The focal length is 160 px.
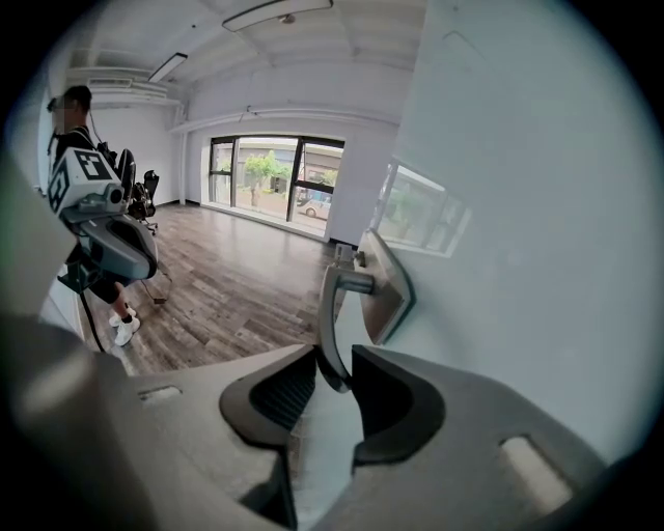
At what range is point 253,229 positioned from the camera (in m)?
2.683

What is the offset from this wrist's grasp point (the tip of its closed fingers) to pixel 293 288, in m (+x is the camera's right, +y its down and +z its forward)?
(-0.420, 0.189, 1.523)

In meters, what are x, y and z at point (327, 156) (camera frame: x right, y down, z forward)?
(-0.103, -1.914, 2.397)

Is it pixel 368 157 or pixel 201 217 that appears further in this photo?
pixel 201 217

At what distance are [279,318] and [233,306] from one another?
1.410ft

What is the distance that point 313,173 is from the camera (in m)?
2.599

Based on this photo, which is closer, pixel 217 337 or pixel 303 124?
pixel 217 337

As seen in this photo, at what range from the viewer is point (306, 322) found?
1304mm

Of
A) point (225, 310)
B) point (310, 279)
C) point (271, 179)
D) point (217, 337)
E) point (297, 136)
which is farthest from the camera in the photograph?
point (271, 179)

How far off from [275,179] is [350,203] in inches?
65.02

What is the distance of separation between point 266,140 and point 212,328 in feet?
11.120

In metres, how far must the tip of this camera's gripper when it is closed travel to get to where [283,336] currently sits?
1.200

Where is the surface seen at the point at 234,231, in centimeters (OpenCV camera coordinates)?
(-170.6, -59.7, 243.5)

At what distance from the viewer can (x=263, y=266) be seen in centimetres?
183.9

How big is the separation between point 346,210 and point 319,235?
26.98 inches

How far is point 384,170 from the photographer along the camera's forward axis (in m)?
2.098

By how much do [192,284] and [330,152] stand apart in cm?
276.0

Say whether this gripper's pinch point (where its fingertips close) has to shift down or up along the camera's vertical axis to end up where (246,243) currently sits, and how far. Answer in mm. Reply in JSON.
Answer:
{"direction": "up", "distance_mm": 404}

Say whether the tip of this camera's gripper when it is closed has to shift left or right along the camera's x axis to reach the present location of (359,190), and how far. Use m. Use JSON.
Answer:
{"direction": "right", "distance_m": 0.427}

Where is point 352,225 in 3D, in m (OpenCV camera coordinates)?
(0.327, -0.700, 2.641)

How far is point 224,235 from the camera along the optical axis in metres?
2.233

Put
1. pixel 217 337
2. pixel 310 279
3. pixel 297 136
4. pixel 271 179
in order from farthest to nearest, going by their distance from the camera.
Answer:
pixel 271 179 → pixel 297 136 → pixel 310 279 → pixel 217 337

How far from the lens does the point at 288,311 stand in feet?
4.438

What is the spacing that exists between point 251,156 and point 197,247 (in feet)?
7.549

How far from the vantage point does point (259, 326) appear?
114.9 centimetres

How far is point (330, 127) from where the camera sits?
201.9 cm

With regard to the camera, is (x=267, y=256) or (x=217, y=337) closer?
(x=217, y=337)
